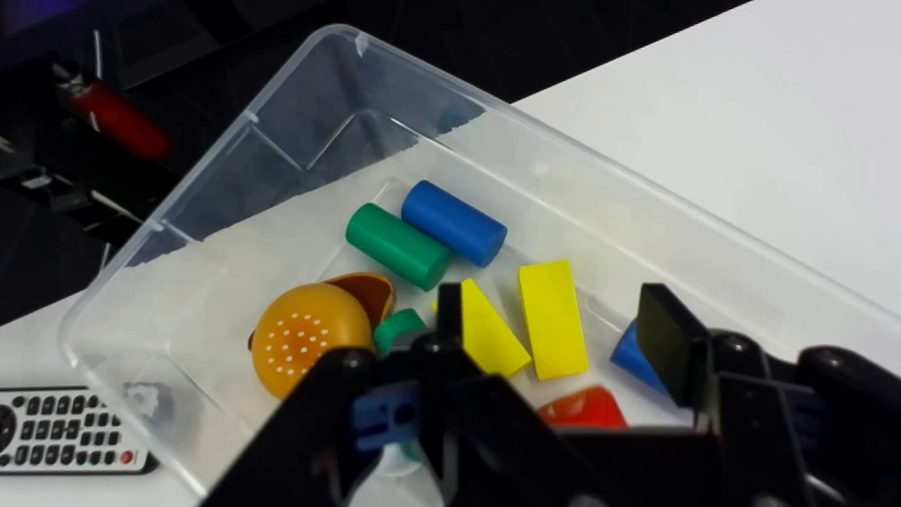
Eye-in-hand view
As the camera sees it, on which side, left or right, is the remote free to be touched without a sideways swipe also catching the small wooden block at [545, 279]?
Left.
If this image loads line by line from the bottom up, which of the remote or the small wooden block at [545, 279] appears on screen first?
The remote.
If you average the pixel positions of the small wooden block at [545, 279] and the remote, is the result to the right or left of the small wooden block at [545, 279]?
Left.
